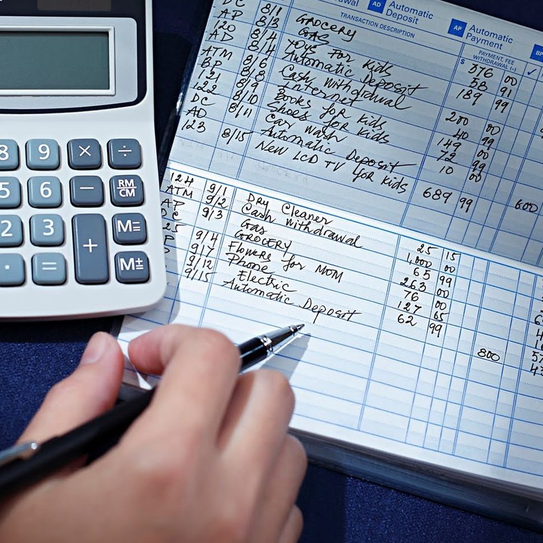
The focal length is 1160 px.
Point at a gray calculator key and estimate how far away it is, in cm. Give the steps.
Pixel: (90, 248)
Edges: (87, 214), (93, 284)
Span in the image = sqrt((93 - 87)^2 + (284 - 214)^2) = 70 px
Real span ≈ 2.2 cm
Depth = focal length * real span / span in the image = 1160 * 2.2 / 70 = 36.5 cm
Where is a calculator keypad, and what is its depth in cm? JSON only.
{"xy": [26, 226], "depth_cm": 36.5}
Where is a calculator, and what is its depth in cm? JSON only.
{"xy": [19, 144], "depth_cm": 37.2}
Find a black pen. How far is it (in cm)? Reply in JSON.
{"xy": [47, 456], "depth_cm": 31.1}
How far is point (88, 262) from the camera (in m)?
0.364
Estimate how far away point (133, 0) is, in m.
0.386
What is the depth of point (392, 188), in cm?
39.4
